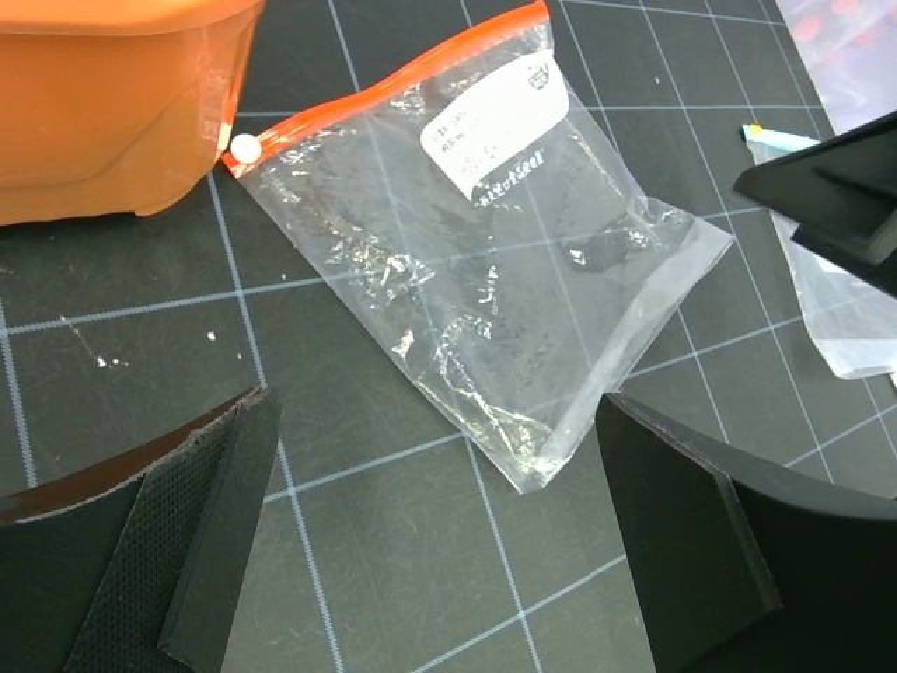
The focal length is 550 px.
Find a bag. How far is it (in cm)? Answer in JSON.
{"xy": [459, 199], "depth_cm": 37.0}
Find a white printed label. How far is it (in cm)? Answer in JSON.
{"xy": [522, 98], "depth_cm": 38.2}
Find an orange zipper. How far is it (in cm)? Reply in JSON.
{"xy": [515, 21], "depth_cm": 38.4}
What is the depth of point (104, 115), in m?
0.185
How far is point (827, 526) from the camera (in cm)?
6.2
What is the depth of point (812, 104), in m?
0.610
